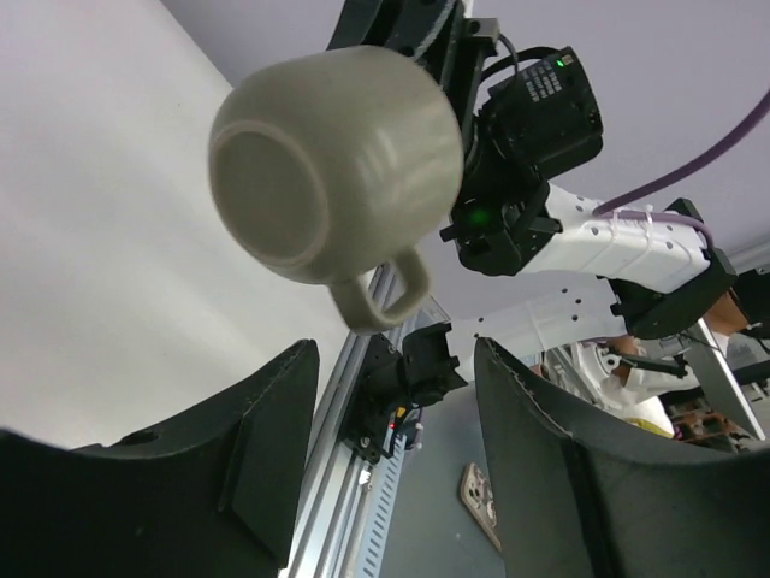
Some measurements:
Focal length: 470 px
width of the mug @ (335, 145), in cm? about 6.5 centimetres
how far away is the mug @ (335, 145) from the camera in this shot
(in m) about 0.113 metres
